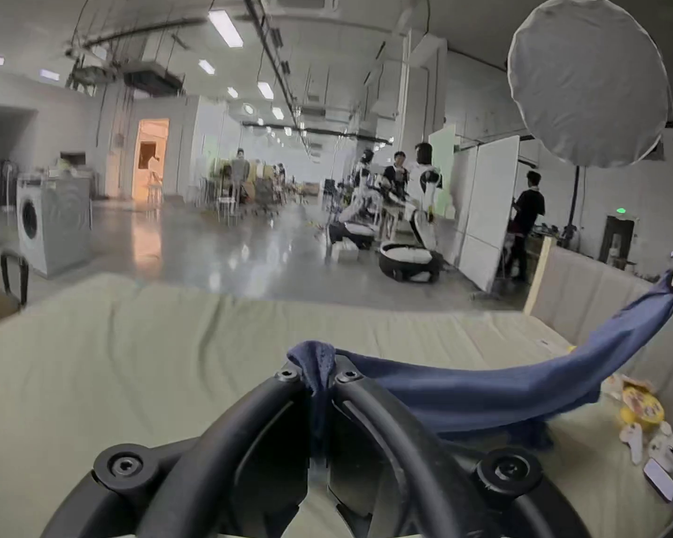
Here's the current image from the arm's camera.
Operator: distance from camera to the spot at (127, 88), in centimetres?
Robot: The camera is separated from the spot at (127, 88) by 449.9 centimetres.
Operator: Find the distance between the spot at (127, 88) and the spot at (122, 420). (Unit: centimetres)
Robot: The straight-line distance between the spot at (127, 88) and the spot at (122, 420) is 832.2 centimetres.
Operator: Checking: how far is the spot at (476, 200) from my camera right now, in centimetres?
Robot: Looking through the camera, the spot at (476, 200) is about 308.2 centimetres away.
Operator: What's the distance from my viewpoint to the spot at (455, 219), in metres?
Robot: The range from the camera to the spot at (455, 219) is 3.699 metres.
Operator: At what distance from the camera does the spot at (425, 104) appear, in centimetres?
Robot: The camera is separated from the spot at (425, 104) by 515.1 centimetres.
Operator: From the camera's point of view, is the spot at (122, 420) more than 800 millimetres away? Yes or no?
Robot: No.
